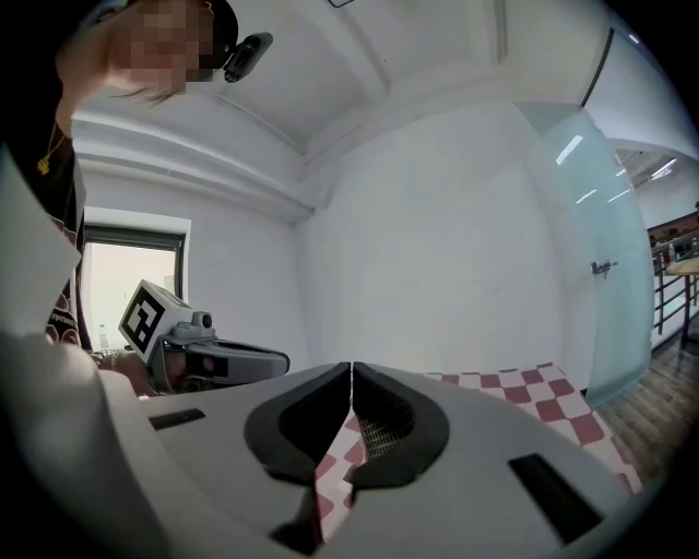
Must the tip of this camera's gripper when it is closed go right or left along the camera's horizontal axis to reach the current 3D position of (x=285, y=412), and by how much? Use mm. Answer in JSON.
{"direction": "left", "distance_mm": 18}

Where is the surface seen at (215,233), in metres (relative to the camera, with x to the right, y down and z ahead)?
(-1.039, -0.366, 1.026)

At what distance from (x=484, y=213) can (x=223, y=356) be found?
1.344 metres

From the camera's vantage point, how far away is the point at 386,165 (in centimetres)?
121.2

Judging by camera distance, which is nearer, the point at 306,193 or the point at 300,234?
the point at 306,193

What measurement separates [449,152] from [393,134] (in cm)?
54.5

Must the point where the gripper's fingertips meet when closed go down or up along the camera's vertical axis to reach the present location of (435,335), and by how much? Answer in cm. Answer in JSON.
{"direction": "down", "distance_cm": 32.7}

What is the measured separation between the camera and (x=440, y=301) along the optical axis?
1027mm

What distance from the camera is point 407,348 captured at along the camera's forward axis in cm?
113.2

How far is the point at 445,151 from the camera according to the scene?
0.964 metres

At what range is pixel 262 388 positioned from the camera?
0.207 ft

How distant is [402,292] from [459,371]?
702 mm

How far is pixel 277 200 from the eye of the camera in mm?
1278

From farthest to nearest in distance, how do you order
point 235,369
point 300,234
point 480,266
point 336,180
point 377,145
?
point 300,234, point 336,180, point 377,145, point 480,266, point 235,369

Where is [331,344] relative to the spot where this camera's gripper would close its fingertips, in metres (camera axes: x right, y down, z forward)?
(-0.182, 0.546, 1.378)

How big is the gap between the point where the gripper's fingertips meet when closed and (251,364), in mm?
99

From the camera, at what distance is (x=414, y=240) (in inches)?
43.92

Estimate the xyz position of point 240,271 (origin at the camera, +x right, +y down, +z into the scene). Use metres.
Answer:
(-0.888, -0.076, 1.176)

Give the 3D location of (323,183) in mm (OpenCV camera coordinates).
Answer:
(-288, -1007, 1556)

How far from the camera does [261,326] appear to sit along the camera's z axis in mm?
1247

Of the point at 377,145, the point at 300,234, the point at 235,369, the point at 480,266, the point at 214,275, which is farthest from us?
the point at 300,234

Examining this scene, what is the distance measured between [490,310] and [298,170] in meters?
2.445

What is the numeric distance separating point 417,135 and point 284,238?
1.577 m

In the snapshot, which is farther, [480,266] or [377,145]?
[377,145]

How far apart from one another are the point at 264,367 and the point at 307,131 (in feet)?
8.826

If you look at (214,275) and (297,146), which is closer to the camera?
(214,275)

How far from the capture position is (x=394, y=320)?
46.81 inches
